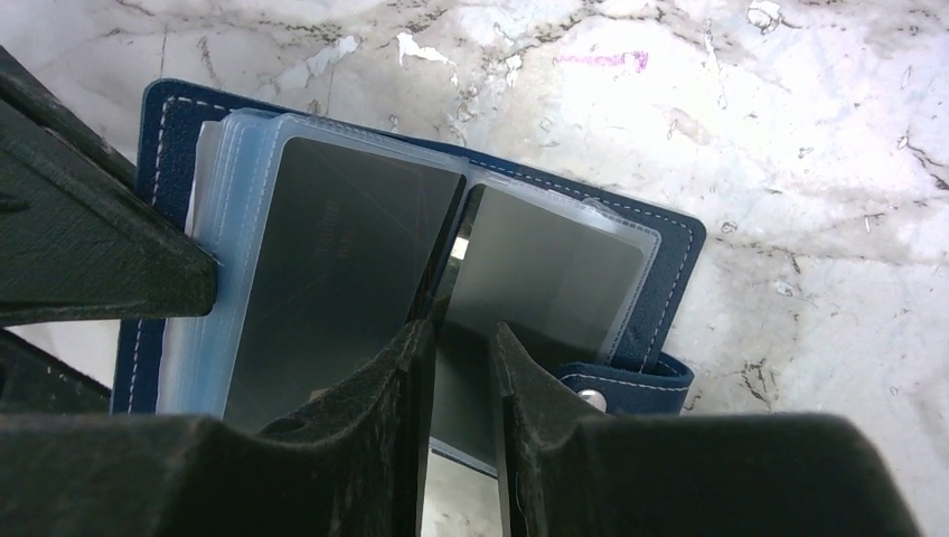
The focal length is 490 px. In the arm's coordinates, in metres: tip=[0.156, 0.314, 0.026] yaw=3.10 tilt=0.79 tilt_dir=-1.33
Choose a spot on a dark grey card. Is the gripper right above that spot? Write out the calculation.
Dark grey card: pixel (364, 206)
Going straight down, the gripper lands at: (461, 332)
Offset right in the image ≈ -0.015 m
Offset up in the image ≈ 0.038 m
Image right, in the arm's axes = (cos(yaw), sin(yaw)) = (cos(3.10), sin(3.10)) = (-0.999, 0.042)
Image up, in the arm's axes = (-sin(yaw), cos(yaw)) = (-0.042, -0.999)
Move = offset right × image right + offset up × image up = -0.015 × (-0.999, 0.042) + 0.038 × (-0.042, -0.999) = (0.013, -0.039) m
New position = tip + move = (0.156, 0.314) + (0.013, -0.039) = (0.169, 0.275) m
Length of the move = √(0.013² + (-0.039)²) = 0.041 m
Lined up (within 0.02 m)? 0.041 ≥ 0.02, so no
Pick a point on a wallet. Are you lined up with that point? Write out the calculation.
Wallet: pixel (640, 380)
Going straight down, the gripper lands at: (461, 332)
Offset right in the image ≈ 0.053 m
Offset up in the image ≈ -0.009 m
Image right, in the arm's axes = (cos(yaw), sin(yaw)) = (cos(3.10), sin(3.10)) = (-0.999, 0.042)
Image up, in the arm's axes = (-sin(yaw), cos(yaw)) = (-0.042, -0.999)
Move = offset right × image right + offset up × image up = 0.053 × (-0.999, 0.042) + (-0.009) × (-0.042, -0.999) = (-0.053, 0.011) m
New position = tip + move = (0.156, 0.314) + (-0.053, 0.011) = (0.103, 0.325) m
Length of the move = √((-0.053)² + 0.011²) = 0.054 m
Lined up (within 0.02 m)? 0.054 ≥ 0.02, so no
